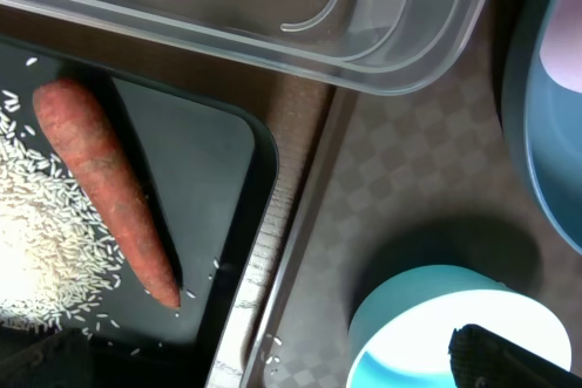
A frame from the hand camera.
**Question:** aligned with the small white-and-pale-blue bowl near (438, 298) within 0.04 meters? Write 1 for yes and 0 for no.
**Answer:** 0

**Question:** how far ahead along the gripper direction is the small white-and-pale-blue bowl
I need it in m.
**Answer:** 0.073 meters

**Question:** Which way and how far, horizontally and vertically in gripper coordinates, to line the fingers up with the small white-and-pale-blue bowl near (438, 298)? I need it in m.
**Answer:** right 0.081 meters / down 0.044 meters

